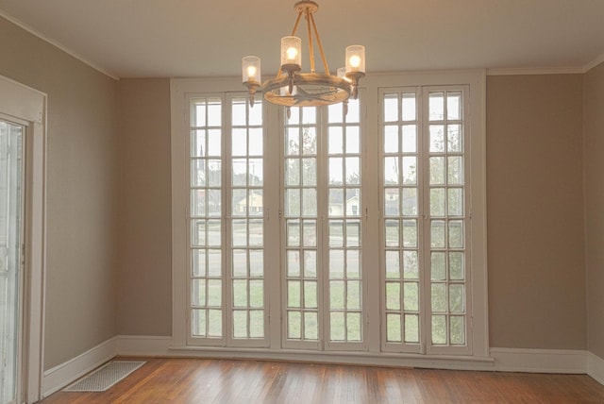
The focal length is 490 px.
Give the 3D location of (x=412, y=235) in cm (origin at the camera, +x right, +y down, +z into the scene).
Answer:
(101, 30, 443)

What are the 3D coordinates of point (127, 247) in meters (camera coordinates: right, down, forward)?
(-1.67, 0.44, 4.68)

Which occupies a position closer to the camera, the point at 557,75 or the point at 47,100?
the point at 47,100

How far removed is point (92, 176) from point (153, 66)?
1106mm

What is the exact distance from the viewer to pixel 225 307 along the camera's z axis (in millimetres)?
4586

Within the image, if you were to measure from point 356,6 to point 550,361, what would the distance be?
3435 mm

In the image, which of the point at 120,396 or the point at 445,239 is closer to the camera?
the point at 120,396

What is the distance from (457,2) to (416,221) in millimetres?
2008

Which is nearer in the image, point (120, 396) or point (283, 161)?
point (120, 396)

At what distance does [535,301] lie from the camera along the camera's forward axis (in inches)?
169

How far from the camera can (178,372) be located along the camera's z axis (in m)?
4.21

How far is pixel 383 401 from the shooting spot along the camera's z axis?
11.8 feet

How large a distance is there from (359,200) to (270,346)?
5.21 ft

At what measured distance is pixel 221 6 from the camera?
302 cm

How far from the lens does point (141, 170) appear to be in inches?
184

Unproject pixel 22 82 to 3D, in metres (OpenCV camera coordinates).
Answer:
(-1.93, -0.82, 3.37)

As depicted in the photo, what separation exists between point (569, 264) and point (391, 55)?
2.40 metres

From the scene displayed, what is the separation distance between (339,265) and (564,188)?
2097mm

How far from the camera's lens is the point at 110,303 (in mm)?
4574

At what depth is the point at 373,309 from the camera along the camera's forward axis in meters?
4.43

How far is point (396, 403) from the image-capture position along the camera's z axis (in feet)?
11.7
